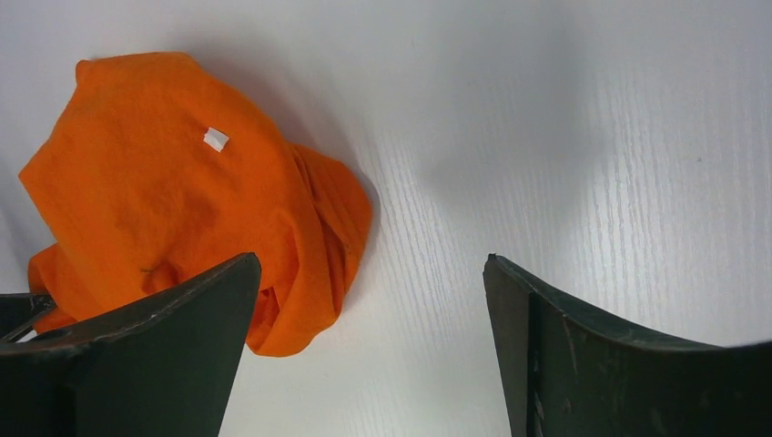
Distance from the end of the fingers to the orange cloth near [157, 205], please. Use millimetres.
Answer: 144 millimetres.
